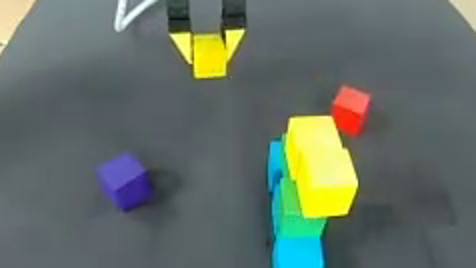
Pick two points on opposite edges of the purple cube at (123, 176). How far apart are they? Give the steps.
Actual span ≈ 4.2 cm
Edge pixels: (115, 159), (138, 205)
Span in the image = √((138 − 115)² + (205 − 159)²) = 51 px
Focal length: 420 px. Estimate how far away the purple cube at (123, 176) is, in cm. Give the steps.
Distance from the camera = focal length × actual span / span in the image = 420 × 4.2 / 51 = 34.6 cm
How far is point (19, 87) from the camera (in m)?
0.48
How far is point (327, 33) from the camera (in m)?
0.51
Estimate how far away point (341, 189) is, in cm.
23.5
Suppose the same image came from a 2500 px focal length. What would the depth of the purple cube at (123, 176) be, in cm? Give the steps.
Distance from the camera = focal length × actual span / span in the image = 2500 × 4.2 / 51 = 205.9 cm
